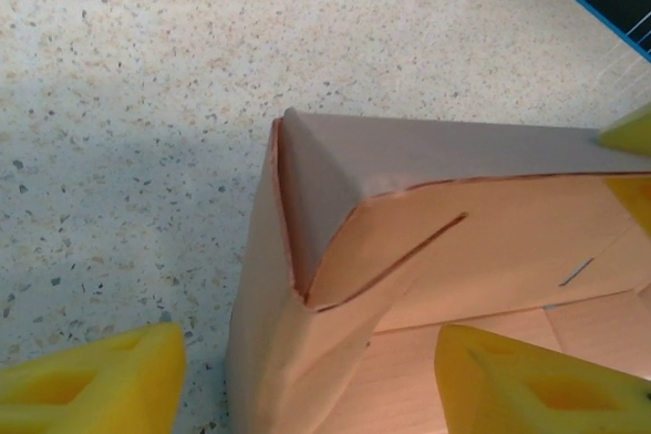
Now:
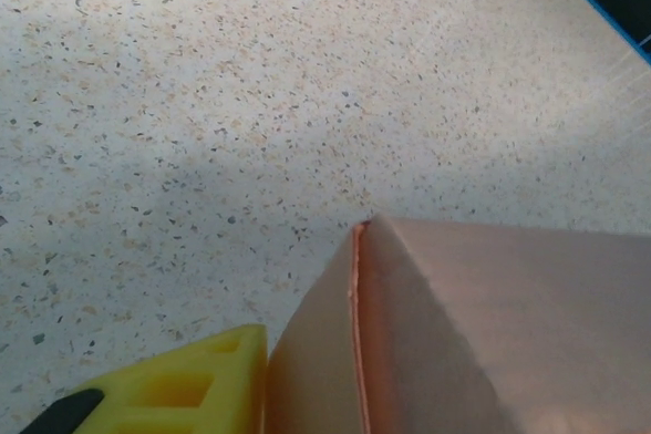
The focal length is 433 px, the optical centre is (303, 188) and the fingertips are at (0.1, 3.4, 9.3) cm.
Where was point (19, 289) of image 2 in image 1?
[38, 242]
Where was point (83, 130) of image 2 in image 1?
[90, 117]
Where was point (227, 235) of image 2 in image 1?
[218, 201]
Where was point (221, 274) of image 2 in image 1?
[213, 232]
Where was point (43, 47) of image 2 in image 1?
[55, 52]
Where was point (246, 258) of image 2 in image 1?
[235, 220]
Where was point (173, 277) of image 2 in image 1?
[170, 235]
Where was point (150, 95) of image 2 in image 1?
[148, 88]
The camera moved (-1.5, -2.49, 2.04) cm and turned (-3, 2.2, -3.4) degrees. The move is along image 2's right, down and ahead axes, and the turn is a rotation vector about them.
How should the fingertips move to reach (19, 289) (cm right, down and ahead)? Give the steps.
Same point in image 1: (38, 242)
Lens distortion: small
Corrected for the turn = (38, 242) rotated by (3, -2.2, 3.4) degrees = (14, 204)
Disparity in y = 204 - 289 = -85 px
Pixels from centre = 204 - 188 = 16 px
Depth = (focal length * move down - pixels from centre * move ahead) / disparity = (433 * (-2.49) - 16 * 2.04) / (-85) = (-1078.17 - 32.64) / (-85) = -1110.81 / (-85) = 13.1 cm
Right of the camera = (x - centre x) * depth / focal length = (19 - 303) * 13.1 / 433 = -8.6 cm
Down from the camera = (y - centre y) * depth / focal length = (289 - 188) * 13.1 / 433 = 3.1 cm
From the fingertips = (right, down, depth) - fingertips = (-8.6, 3.1, 13.1) - (0.1, 3.4, 9.3) = (-8.7, -0.3, 3.8) cm
Between the fingers? no
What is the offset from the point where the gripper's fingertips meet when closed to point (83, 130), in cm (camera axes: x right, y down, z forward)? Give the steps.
Same point in image 1: (90, 117)
Lens distortion: small
Corrected for the turn = (90, 117) rotated by (3, -2.2, 3.4) degrees = (72, 78)
Disparity in y = 78 - 130 = -52 px
Pixels from centre = 78 - 188 = -110 px
Depth = (focal length * move down - pixels from centre * move ahead) / disparity = (433 * (-2.49) - (-110) * 2.04) / (-52) = (-1078.17 - (-224.4)) / (-52) = -853.77 / (-52) = 16.4 cm
Right of the camera = (x - centre x) * depth / focal length = (83 - 303) * 16.4 / 433 = -8.3 cm
Down from the camera = (y - centre y) * depth / focal length = (130 - 188) * 16.4 / 433 = -2.2 cm
From the fingertips = (right, down, depth) - fingertips = (-8.3, -2.2, 16.4) - (0.1, 3.4, 9.3) = (-8.4, -5.6, 7.1) cm
Between the fingers? no
